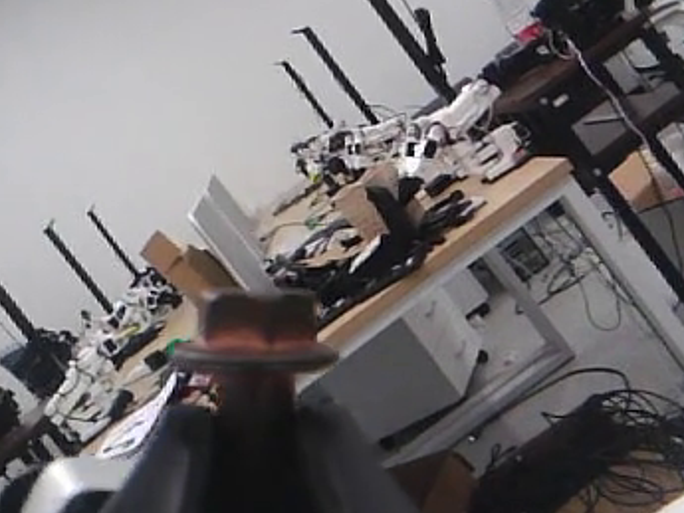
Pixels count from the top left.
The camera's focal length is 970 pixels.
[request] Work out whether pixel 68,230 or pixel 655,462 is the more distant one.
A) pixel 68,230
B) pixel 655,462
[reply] A) pixel 68,230
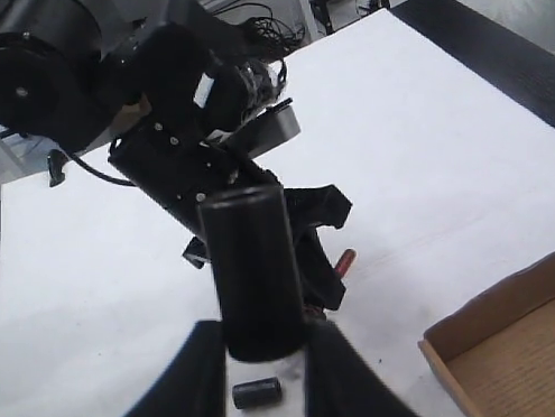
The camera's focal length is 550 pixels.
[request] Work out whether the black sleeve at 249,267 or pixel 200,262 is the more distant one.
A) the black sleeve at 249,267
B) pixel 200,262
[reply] B) pixel 200,262
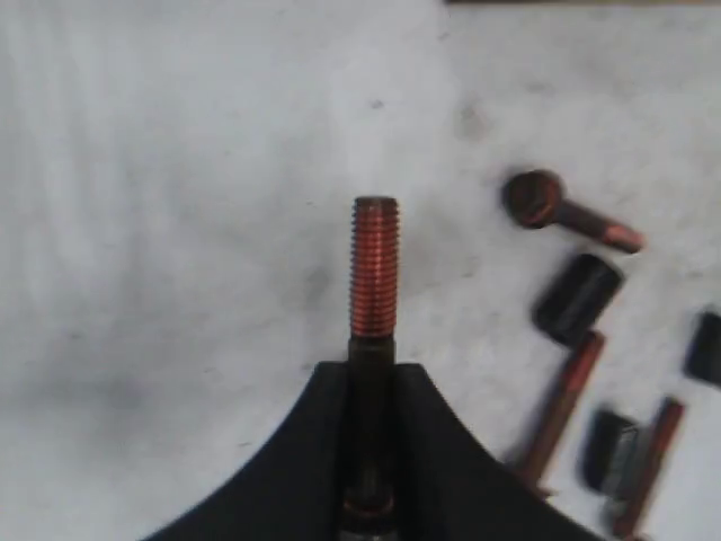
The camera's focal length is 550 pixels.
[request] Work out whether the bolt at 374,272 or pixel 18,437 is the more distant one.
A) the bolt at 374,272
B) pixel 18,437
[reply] B) pixel 18,437
